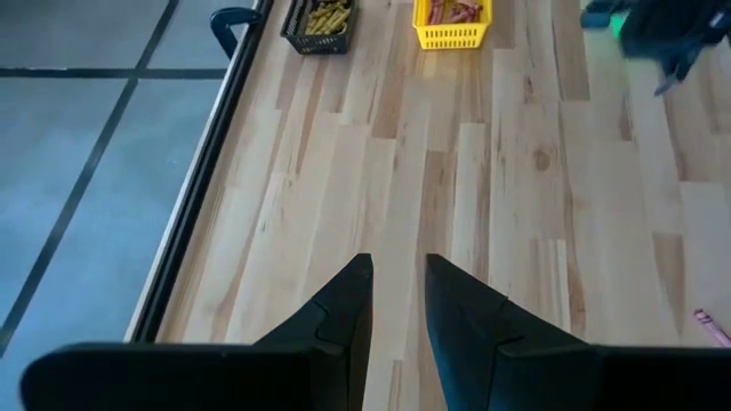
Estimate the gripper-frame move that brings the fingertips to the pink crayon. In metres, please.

Right by 0.343 m, down by 0.187 m and forward by 0.220 m

